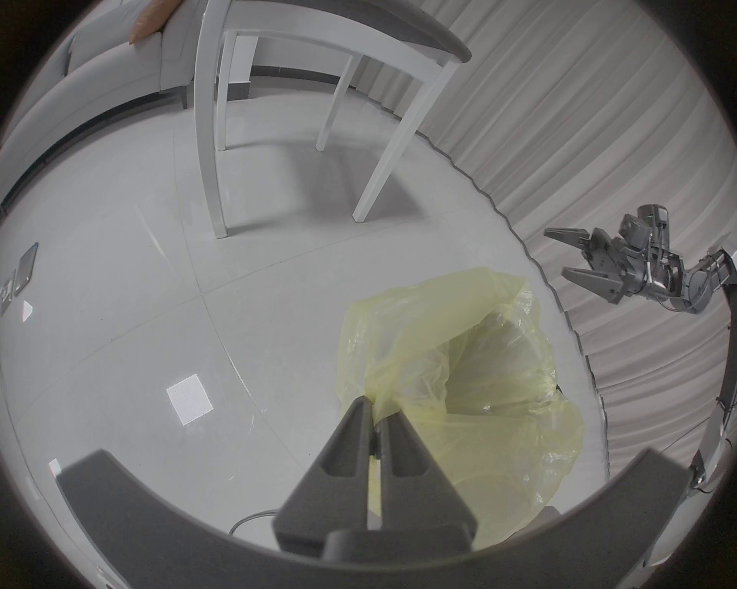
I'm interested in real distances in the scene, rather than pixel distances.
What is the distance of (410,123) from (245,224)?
0.39 meters

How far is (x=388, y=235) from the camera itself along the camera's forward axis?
1.758 ft

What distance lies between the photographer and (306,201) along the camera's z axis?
1.541ft

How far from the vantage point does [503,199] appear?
40.41 inches

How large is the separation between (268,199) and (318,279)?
0.25 meters

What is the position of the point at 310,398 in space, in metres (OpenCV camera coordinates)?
(-0.093, 0.165, 0.294)

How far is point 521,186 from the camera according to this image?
0.91 metres

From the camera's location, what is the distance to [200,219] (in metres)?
0.33

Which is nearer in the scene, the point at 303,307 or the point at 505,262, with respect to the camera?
the point at 303,307

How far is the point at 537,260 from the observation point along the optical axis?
1.05 meters

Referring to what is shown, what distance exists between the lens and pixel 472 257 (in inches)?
27.11

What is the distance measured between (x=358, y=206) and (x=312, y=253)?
0.586ft

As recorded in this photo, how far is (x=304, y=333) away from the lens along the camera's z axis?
0.34 metres

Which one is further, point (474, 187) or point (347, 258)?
point (474, 187)

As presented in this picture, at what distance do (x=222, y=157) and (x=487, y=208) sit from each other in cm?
134.5

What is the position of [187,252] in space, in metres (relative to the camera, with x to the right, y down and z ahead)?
(-0.346, -0.083, 0.296)

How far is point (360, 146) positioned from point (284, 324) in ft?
2.70

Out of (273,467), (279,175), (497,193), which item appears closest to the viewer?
(273,467)

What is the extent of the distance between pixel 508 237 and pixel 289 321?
1265 millimetres

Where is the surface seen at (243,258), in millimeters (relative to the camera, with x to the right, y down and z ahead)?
(-240, -73, 343)

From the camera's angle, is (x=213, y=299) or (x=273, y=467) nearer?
(x=273, y=467)

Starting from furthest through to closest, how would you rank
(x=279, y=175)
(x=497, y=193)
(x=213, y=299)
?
(x=497, y=193), (x=279, y=175), (x=213, y=299)

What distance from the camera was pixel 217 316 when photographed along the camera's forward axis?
28.2 centimetres
